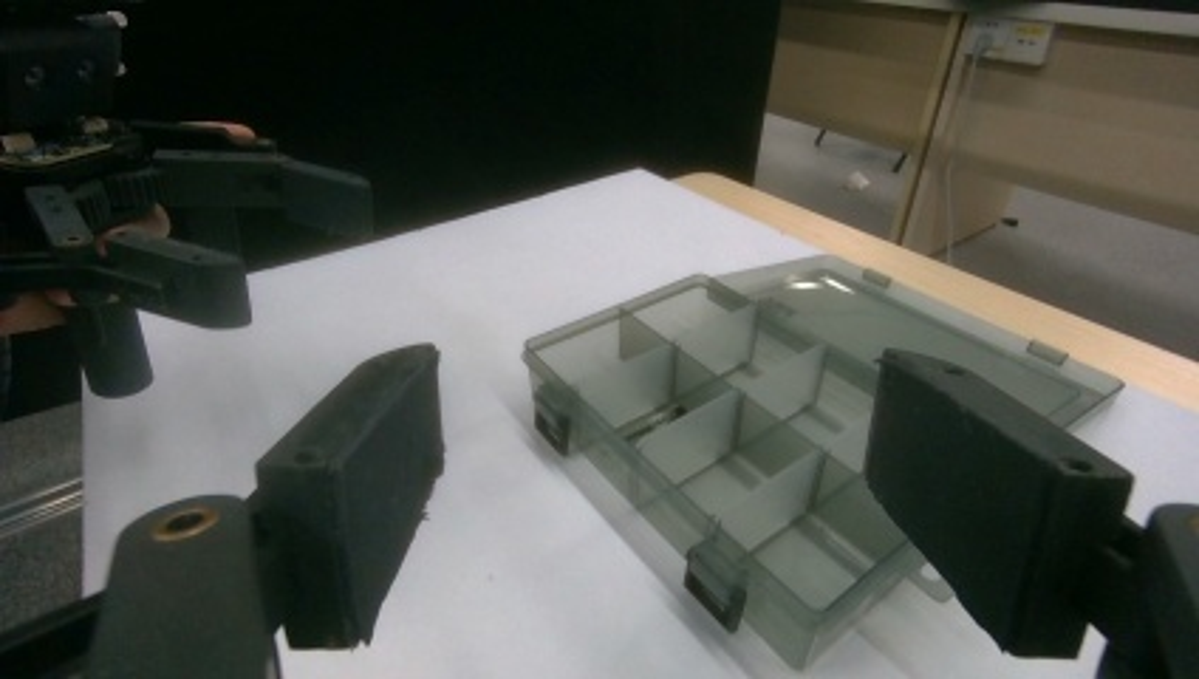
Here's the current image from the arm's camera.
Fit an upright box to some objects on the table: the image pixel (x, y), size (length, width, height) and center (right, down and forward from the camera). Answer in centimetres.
- clear plastic compartment box: [733, 414]; [27.6, 20.0, 4.4]; [11.6, 1.9, 33.3] cm

